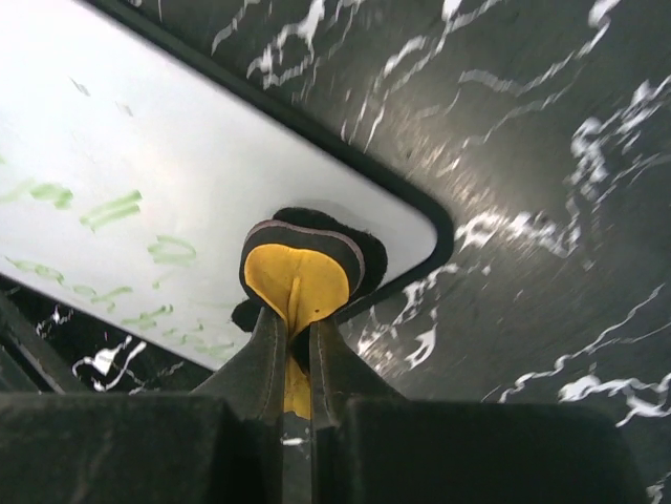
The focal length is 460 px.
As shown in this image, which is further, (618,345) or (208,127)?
(618,345)

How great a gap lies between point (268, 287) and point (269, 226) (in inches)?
0.67

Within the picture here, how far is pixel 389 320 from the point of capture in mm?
273

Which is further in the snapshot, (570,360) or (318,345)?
(570,360)

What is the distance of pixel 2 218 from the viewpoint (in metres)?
0.192

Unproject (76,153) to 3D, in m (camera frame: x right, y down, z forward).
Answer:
(-0.088, -0.033, 0.148)

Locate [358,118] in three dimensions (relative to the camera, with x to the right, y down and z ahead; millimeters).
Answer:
(12, -76, 260)

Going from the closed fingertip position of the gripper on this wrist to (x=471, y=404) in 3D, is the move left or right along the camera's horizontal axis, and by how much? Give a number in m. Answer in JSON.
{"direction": "right", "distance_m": 0.028}

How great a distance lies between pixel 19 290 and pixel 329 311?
0.948ft

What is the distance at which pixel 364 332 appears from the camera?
0.904 feet

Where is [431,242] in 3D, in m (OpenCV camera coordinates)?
(0.030, -0.003, 0.146)

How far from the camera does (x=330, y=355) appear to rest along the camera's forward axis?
9.9 cm

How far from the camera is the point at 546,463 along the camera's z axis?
1.29 inches

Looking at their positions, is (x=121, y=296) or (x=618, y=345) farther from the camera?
(x=618, y=345)

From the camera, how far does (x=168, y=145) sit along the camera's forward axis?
13.6 centimetres

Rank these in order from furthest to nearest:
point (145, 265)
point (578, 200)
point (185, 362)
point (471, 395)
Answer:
1. point (185, 362)
2. point (471, 395)
3. point (578, 200)
4. point (145, 265)

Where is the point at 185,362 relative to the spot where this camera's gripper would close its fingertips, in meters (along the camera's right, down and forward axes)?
(-0.082, 0.054, 0.146)

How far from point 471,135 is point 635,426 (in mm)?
187

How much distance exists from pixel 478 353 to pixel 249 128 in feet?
0.662

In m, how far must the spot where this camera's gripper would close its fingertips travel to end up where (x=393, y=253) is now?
0.042

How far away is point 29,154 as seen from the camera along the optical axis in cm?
15.4

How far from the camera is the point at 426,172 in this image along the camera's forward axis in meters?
0.259

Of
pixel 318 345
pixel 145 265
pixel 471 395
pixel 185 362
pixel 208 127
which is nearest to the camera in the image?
pixel 318 345

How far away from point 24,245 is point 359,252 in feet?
0.571

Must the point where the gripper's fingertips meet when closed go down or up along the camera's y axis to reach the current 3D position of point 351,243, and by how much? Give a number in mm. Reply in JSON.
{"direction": "up", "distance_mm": 22}

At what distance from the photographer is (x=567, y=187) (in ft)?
0.824

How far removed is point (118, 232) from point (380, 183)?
11.2 centimetres
